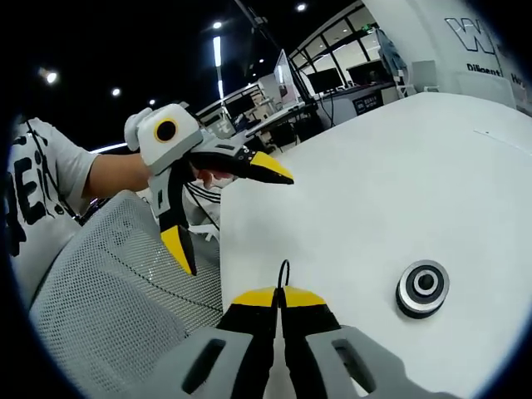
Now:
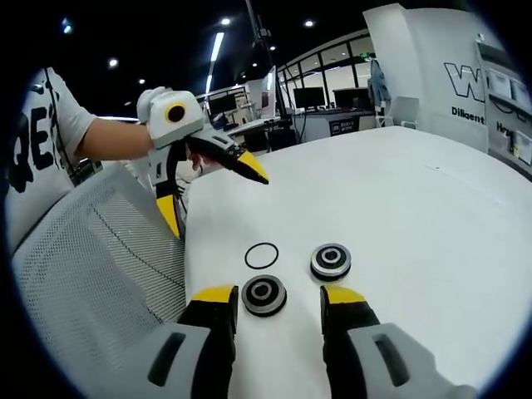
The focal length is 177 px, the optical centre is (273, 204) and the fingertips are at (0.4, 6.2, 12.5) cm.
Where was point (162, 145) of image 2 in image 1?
[161, 170]
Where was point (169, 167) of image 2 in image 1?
[172, 193]
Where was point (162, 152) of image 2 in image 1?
[162, 178]
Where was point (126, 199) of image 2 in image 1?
[142, 230]
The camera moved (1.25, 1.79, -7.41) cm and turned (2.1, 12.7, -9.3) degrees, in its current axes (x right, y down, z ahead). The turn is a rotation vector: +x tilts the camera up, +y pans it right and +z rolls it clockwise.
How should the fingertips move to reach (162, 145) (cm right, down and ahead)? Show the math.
Match in image 1: (161, 170)
Lens distortion: large, but it has little effect on this depth
Corrected for the turn = (161, 170) rotated by (-2.1, -12.7, 9.3) degrees = (106, 147)
Parallax in x = 106 - 162 = -56 px
Pixels from centre = 106 - 273 = -167 px
Depth = (focal length × move right - pixels from centre × move ahead) / parallax = (177 × 1.25 - (-167) × (-7.41)) / (-56) = (221.25 - 1237.47) / (-56) = -1016.22 / (-56) = 18.1 cm
Right of the camera ≈ -14.0 cm
Down from the camera ≈ -7.4 cm
From the fingertips = (right, down, depth) - fingertips = (-14.0, -7.4, 18.1) - (0.4, 6.2, 12.5) = (-14.4, -13.6, 5.6) cm
Between the fingers? no
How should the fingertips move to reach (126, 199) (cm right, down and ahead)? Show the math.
Match in image 1: (142, 230)
Lens distortion: too large to triangulate
Estimated depth ≈ 21.4 cm
Right of the camera ≈ -24.0 cm
Down from the camera ≈ -0.7 cm
From the fingertips = (right, down, depth) - fingertips = (-24.0, -0.7, 21.4) - (0.4, 6.2, 12.5) = (-24.4, -6.9, 8.9) cm
Between the fingers? no
